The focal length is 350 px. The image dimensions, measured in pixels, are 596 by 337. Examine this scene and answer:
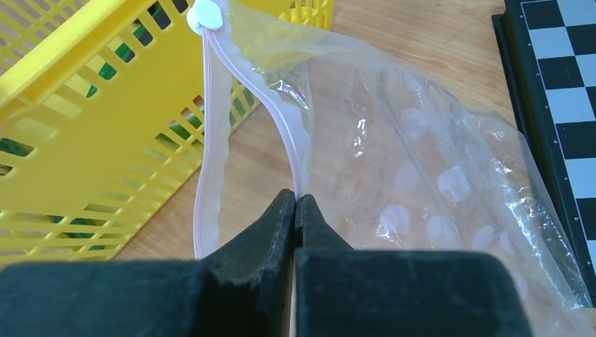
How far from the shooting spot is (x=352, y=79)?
0.324 metres

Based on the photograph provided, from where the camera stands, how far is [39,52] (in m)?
0.169

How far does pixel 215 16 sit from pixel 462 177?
253mm

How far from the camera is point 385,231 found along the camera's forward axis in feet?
0.995

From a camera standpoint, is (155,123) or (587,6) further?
(587,6)

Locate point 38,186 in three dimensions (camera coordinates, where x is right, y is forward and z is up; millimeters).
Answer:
(-167, 230, -12)

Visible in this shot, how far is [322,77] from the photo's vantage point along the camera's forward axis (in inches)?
12.58

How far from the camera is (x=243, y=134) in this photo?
0.403m

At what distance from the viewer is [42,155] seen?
215mm

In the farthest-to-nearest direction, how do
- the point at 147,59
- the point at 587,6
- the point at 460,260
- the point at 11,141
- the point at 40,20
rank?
the point at 40,20 → the point at 587,6 → the point at 147,59 → the point at 11,141 → the point at 460,260

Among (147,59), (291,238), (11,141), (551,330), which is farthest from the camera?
(551,330)

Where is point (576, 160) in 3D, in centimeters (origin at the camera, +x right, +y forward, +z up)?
(24.9, 30.0, 0.7)

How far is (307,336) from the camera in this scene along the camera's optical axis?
0.030 m

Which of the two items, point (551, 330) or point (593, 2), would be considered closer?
point (551, 330)

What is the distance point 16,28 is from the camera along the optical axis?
1.292 ft

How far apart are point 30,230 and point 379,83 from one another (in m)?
0.303

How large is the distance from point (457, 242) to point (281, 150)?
0.655 ft

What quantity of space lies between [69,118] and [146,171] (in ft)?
0.407

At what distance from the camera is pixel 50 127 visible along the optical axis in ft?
0.669

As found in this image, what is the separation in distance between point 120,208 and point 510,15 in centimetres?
43.7

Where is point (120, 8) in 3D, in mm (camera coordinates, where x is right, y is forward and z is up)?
(-89, 175, 80)

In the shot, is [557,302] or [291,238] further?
[557,302]

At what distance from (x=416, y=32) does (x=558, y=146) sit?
199 mm
